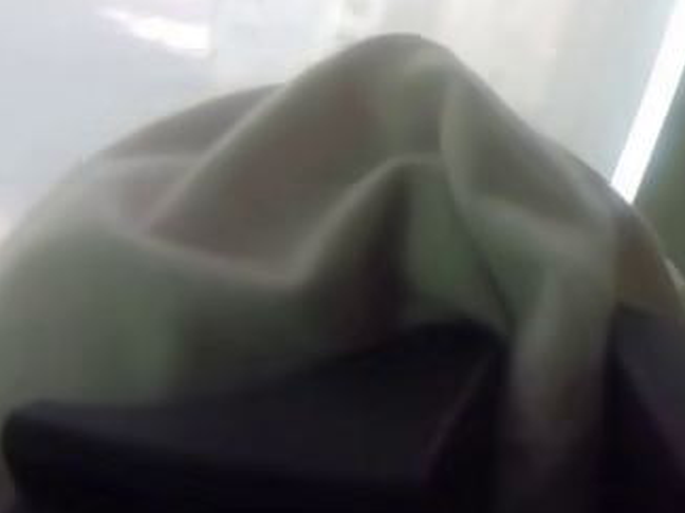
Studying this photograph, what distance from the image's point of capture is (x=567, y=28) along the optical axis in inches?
18.72

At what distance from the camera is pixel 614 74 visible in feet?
1.637

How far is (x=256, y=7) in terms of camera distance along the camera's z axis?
45.7 cm

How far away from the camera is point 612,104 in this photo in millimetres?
513

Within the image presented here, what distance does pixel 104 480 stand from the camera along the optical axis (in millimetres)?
47

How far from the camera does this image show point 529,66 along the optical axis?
1.612 ft

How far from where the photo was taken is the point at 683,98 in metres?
0.495

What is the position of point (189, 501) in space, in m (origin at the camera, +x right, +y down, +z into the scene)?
(-0.011, 0.016, 0.046)

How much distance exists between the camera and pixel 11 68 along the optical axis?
18.44 inches

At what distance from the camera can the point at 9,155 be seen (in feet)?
1.646
